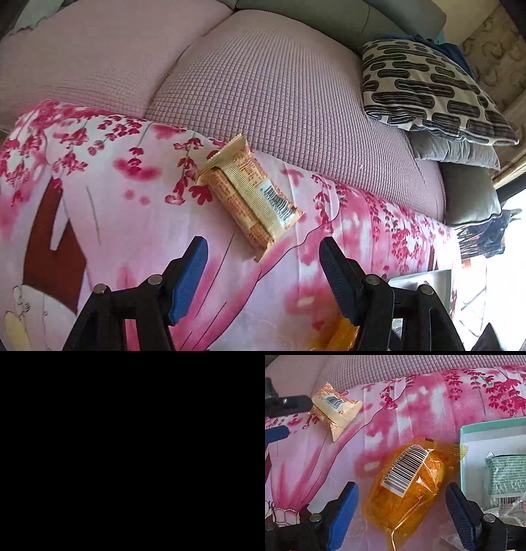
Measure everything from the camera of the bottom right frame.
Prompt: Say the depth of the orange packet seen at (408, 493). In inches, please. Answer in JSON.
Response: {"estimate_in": 5.1}

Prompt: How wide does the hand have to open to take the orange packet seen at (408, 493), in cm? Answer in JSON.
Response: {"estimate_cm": 5.3}

